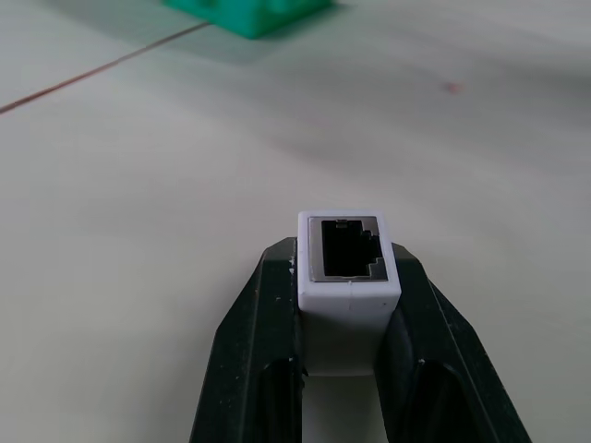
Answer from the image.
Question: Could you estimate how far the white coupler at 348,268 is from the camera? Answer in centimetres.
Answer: About 8.0 centimetres

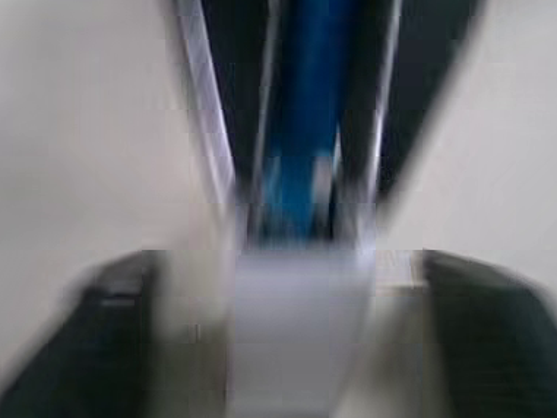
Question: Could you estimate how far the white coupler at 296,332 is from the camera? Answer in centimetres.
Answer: About 6.8 centimetres

